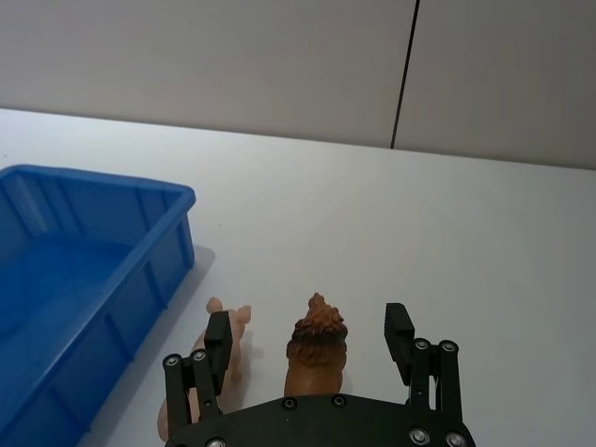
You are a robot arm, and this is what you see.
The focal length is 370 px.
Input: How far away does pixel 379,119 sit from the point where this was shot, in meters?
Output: 0.502
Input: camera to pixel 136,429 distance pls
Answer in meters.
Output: 0.222
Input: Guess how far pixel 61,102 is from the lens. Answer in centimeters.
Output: 58.3
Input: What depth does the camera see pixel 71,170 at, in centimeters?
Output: 31.8
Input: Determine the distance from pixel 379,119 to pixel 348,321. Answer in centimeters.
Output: 31.1
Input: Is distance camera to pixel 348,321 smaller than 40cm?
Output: yes
